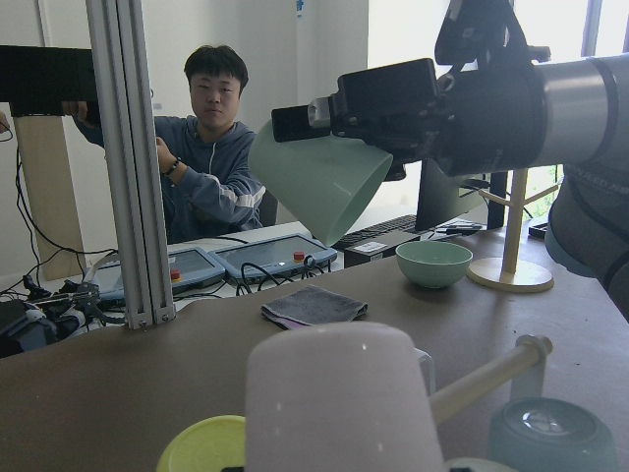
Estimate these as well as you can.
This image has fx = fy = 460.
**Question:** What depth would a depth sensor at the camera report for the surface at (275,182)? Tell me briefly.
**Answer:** From the lens, the surface at (275,182) is about 35.7 cm away.

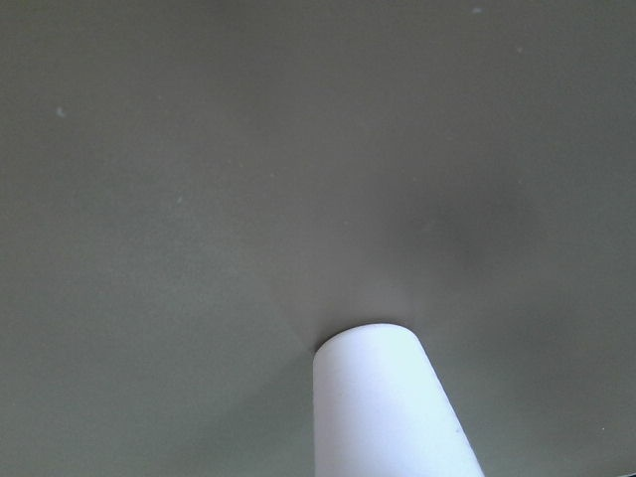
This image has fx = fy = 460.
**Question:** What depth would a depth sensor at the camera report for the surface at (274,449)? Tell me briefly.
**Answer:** From the lens, the surface at (274,449) is about 35.2 cm away.

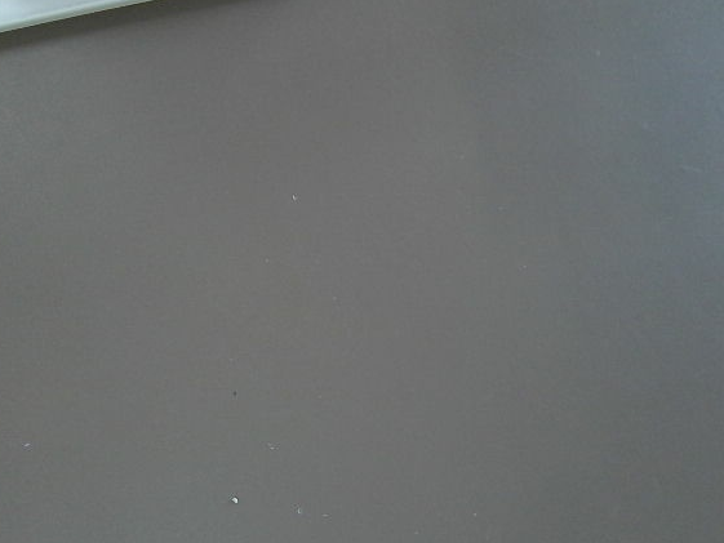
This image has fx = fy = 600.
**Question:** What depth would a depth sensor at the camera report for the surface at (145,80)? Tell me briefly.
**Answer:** From the lens, the surface at (145,80) is about 37.2 cm away.

